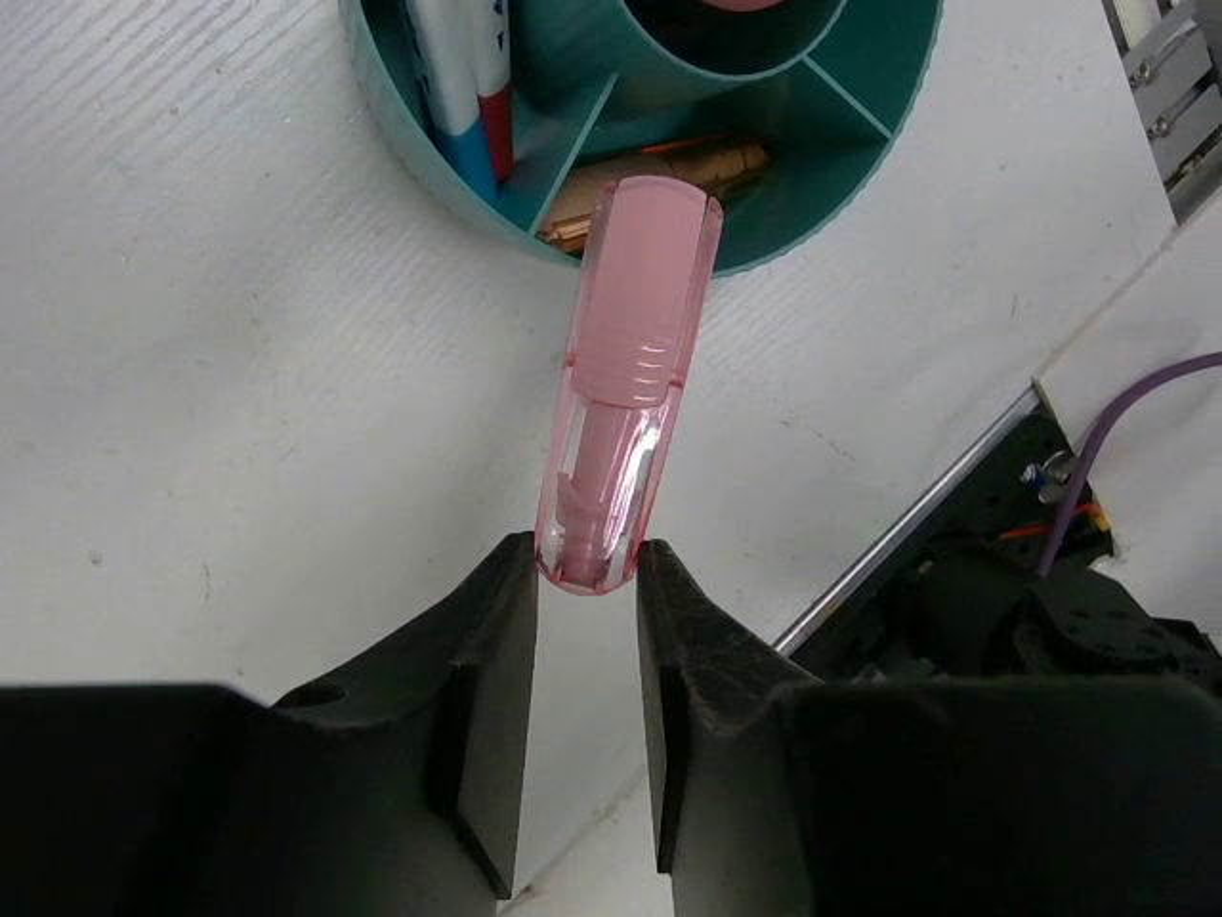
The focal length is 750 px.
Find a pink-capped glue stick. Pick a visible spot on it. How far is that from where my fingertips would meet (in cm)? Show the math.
Where the fingertips would meet: pixel (587, 551), depth ≈ 14.9 cm
Pink-capped glue stick: pixel (655, 230), depth ≈ 13.7 cm
Forward = object depth - fingertip depth = 13.7 - 14.9 = -1.2 cm
Right of the fingertips ≈ 1.3 cm
Down from the fingertips ≈ -6.0 cm
Distance = sqrt(forward^2 + right^2 + down^2) = sqrt((-1.2)^2 + 1.3^2 + (-6.0)^2) = 6.3 cm
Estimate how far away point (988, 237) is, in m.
0.33
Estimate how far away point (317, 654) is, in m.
0.29
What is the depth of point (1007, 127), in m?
0.32
